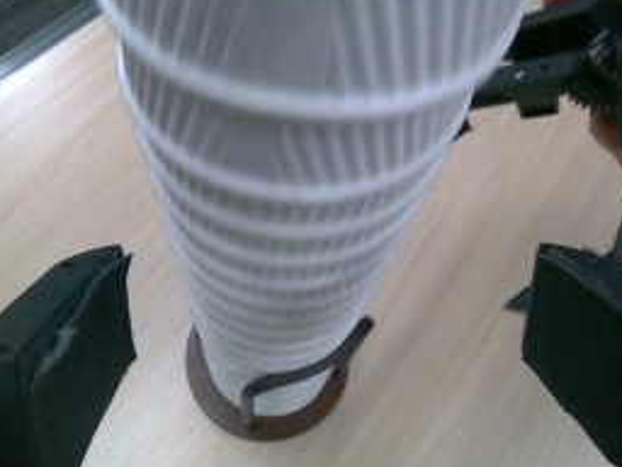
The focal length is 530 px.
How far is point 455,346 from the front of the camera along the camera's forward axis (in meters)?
0.374

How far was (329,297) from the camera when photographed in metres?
0.162

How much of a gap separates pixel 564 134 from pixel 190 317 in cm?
36.5

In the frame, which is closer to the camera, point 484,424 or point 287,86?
point 287,86

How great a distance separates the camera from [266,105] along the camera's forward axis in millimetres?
96

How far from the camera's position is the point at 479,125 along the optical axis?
48.2 centimetres

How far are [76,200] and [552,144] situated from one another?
406 millimetres

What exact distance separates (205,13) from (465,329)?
0.337m

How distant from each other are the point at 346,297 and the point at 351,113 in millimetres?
82

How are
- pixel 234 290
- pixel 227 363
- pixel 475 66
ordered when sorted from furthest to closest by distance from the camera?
pixel 227 363
pixel 234 290
pixel 475 66

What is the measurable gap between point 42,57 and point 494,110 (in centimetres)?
41.5

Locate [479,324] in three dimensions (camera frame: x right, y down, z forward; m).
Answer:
(0.120, 0.065, 0.384)

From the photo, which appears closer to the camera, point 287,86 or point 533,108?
point 287,86

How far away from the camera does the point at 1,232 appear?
377mm

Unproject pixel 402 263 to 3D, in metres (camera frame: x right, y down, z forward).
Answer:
(0.068, 0.023, 0.401)

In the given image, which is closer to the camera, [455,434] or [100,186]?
[455,434]

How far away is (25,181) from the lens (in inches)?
15.77

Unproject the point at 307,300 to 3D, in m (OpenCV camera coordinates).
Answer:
(-0.001, 0.020, 0.159)

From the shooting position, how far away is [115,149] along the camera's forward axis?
0.425 m

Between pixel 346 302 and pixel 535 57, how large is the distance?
14.6 centimetres

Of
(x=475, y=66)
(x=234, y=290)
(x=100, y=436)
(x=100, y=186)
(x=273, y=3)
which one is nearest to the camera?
(x=273, y=3)

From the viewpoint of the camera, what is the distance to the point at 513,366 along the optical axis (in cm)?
37.2

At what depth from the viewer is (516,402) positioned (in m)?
0.359
